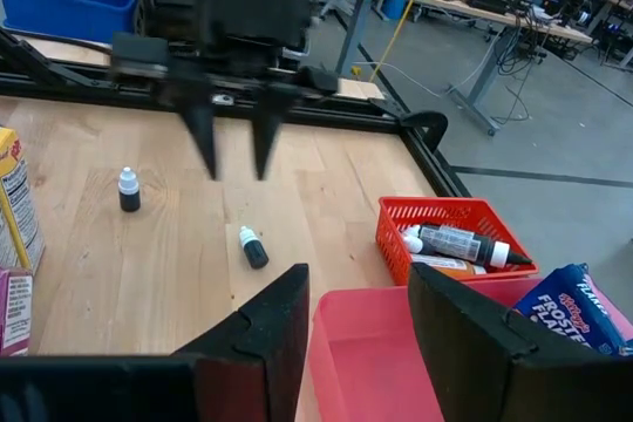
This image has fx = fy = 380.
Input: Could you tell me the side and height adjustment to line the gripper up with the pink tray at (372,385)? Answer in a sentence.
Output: To point right at the pink tray, I need to shift 3.3 centimetres right and 19.2 centimetres down.
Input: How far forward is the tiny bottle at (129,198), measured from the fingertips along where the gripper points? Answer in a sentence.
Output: Only counting the approach direction, the tiny bottle at (129,198) is forward of the fingertip plane by 25.7 centimetres.
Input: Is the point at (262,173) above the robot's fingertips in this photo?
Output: Yes.
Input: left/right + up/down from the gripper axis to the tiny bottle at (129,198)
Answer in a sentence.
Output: In the gripper's frame, pointing the fingers straight at the tiny bottle at (129,198) calls for a shift of 19.9 centimetres left and 6.2 centimetres down.
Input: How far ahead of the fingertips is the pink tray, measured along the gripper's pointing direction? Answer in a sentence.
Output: Looking down the gripper's axis, the fingertips are behind the pink tray by 15.1 centimetres.
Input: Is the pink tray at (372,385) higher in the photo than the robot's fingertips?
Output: No.
